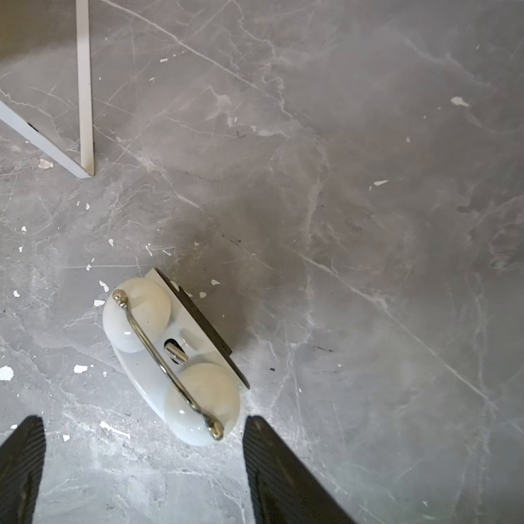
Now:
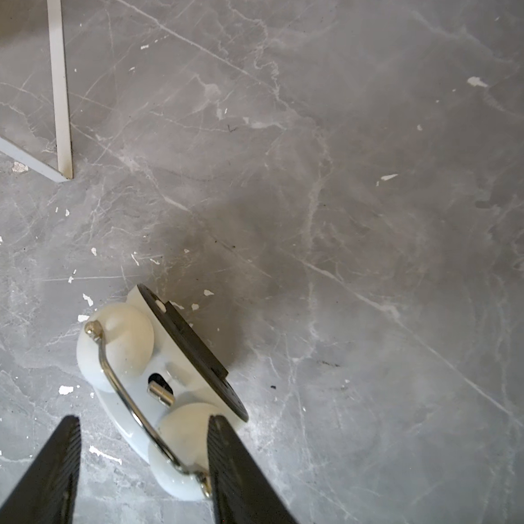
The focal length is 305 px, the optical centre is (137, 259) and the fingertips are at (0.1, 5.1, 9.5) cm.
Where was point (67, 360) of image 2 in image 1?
[83, 341]
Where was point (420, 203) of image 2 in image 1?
[408, 207]
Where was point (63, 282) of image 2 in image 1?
[82, 269]
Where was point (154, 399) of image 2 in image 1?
[170, 357]
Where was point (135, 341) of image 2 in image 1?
[155, 309]
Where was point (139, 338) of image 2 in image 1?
[158, 307]
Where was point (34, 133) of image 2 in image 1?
[59, 134]
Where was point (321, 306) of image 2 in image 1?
[317, 296]
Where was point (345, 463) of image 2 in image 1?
[336, 441]
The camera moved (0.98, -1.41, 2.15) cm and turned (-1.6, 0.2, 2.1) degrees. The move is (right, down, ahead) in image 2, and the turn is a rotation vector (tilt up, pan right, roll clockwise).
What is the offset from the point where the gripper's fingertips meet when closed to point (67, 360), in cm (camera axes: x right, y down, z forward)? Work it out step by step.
Match in image 1: (83, 341)
Lens distortion: small
Corrected for the turn = (83, 341) rotated by (1.6, -0.2, -2.1) degrees = (85, 334)
Disparity in y = 334 - 360 = -26 px
Pixels from centre = 334 - 259 = 75 px
Depth = (focal length × move down - pixels from centre × move ahead) / disparity = (305 × (-1.41) - 75 × 2.15) / (-26) = (-430.05 - 161.25) / (-26) = -591.3 / (-26) = 22.7 cm
Right of the camera ≈ -5.2 cm
Down from the camera ≈ 7.1 cm
From the fingertips = (right, down, depth) - fingertips = (-5.2, 7.1, 22.7) - (0.1, 5.1, 9.5) = (-5.3, 2.0, 13.2) cm
Is that point where the fingertips would close? no
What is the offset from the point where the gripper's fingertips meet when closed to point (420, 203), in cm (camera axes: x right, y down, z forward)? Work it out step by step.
Match in image 1: (408, 207)
Lens distortion: small
Corrected for the turn = (408, 207) rotated by (1.6, -0.2, -2.1) degrees = (405, 188)
Disparity in x = 405 - 420 = -15 px
Pixels from centre = 405 - 137 = 268 px
Depth = (focal length × move right - pixels from centre × move ahead) / disparity = (305 × 0.98 - 268 × 2.15) / (-15) = (298.9 - 576.2) / (-15) = -277.3 / (-15) = 18.5 cm
Right of the camera ≈ 17.2 cm
Down from the camera ≈ -3.2 cm
From the fingertips = (right, down, depth) - fingertips = (17.2, -3.2, 18.5) - (0.1, 5.1, 9.5) = (17.1, -8.3, 9.0) cm
Is that point where the fingertips would close? no
